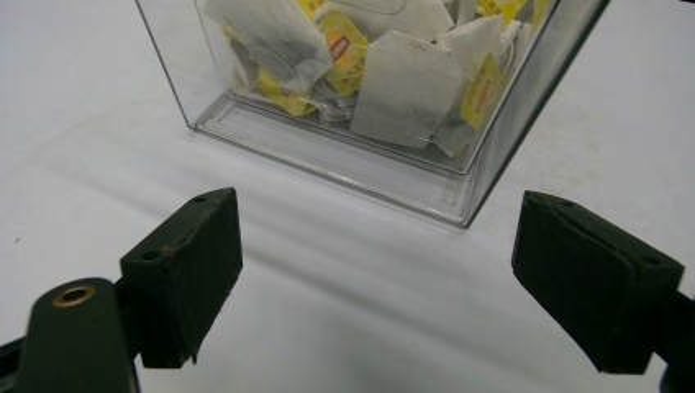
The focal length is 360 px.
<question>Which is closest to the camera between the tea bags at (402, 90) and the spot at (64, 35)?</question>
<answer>the tea bags at (402, 90)</answer>
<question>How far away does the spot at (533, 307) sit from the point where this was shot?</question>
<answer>~14.6 centimetres</answer>
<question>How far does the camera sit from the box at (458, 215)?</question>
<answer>~16.9 centimetres</answer>
